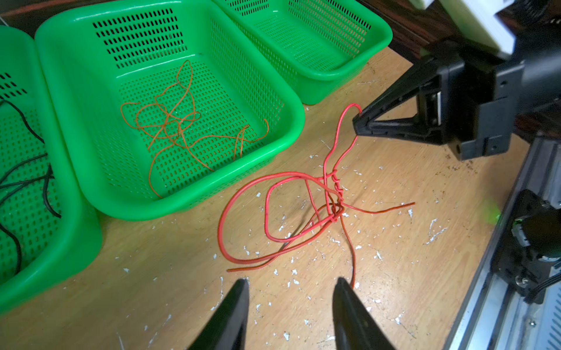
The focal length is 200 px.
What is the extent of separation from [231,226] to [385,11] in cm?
69.0

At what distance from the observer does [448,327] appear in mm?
270

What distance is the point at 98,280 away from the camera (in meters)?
0.243

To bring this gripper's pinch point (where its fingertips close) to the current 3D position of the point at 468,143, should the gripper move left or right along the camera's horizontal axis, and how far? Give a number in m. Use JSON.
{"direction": "right", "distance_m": 0.137}

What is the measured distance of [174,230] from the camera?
27.9 cm

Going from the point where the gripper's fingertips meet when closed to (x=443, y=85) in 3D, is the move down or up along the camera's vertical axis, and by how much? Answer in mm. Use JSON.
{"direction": "up", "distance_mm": 117}

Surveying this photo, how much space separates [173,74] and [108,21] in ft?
0.357

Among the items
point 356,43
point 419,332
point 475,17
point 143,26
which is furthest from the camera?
point 356,43

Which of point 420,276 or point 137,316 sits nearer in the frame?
point 137,316

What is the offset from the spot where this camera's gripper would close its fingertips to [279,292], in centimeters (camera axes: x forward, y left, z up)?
(16.8, 1.3, -9.2)

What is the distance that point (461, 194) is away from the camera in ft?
1.216

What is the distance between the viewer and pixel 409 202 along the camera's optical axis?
1.143 ft

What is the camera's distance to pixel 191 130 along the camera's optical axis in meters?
0.348

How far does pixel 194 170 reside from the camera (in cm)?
31.6

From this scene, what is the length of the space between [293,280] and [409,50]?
667 millimetres

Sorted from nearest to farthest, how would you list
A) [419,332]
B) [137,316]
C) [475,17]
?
[475,17]
[137,316]
[419,332]

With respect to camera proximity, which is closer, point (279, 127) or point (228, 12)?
point (279, 127)

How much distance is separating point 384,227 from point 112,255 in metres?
0.391

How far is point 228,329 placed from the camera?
6.7cm

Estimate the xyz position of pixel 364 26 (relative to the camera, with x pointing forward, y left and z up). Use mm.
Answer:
(444, -168, 321)

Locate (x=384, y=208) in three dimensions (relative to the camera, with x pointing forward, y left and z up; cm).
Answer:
(33.7, -16.2, -4.9)

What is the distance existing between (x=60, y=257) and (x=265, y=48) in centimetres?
36.5

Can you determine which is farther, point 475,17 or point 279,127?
point 279,127

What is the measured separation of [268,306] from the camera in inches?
9.99

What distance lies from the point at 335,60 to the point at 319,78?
0.726 feet

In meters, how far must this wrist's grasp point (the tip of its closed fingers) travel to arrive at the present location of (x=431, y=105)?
0.178

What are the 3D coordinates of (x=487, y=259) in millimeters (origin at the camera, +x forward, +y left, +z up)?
(322, -325, -124)
